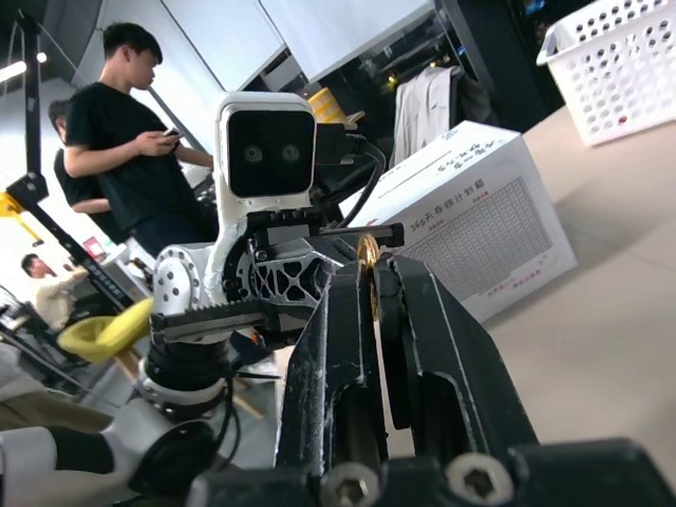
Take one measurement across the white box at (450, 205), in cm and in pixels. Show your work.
Real span ≈ 18.7 cm
Edges: (418, 152), (511, 305)
Span in pixels = √((511 − 418)² + (305 − 152)²) = 179 px
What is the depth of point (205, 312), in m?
0.162
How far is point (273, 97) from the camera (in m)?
0.186
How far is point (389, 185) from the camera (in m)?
0.442
